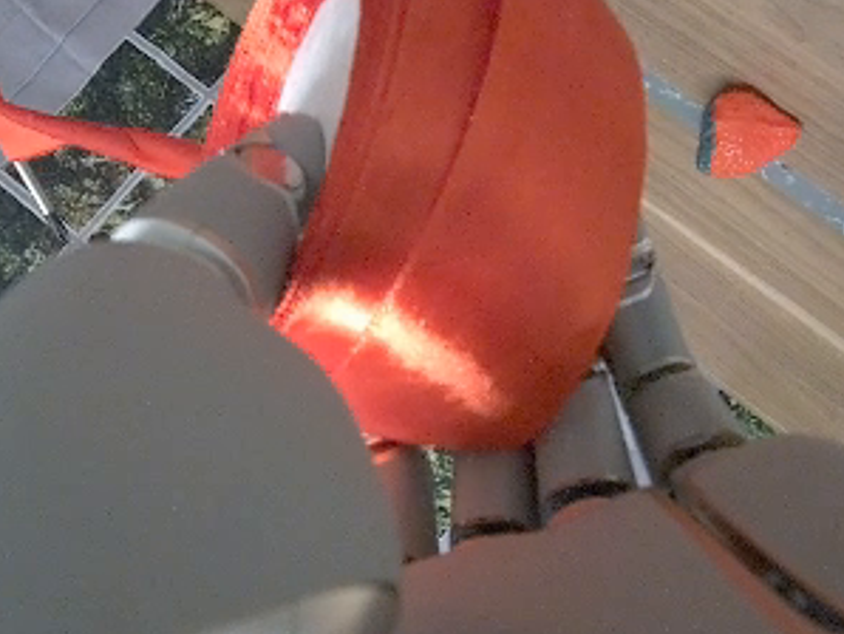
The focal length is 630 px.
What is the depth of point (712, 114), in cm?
35.2
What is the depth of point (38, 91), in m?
0.670
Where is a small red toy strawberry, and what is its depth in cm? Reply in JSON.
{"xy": [746, 131], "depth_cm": 34.3}
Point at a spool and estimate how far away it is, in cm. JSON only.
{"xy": [443, 120], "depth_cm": 9.5}
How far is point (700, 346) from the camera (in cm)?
59.3
